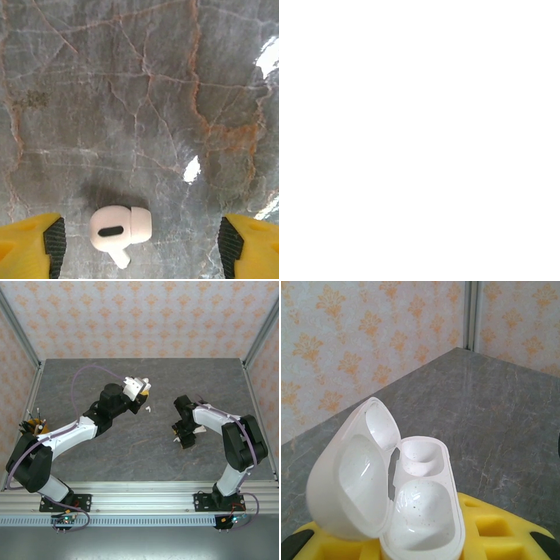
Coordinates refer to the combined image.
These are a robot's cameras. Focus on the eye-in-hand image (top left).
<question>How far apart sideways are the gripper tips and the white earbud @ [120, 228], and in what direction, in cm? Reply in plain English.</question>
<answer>Maybe 0.7 centimeters to the left.</answer>
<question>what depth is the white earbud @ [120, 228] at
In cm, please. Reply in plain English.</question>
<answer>About 8.9 centimeters.</answer>
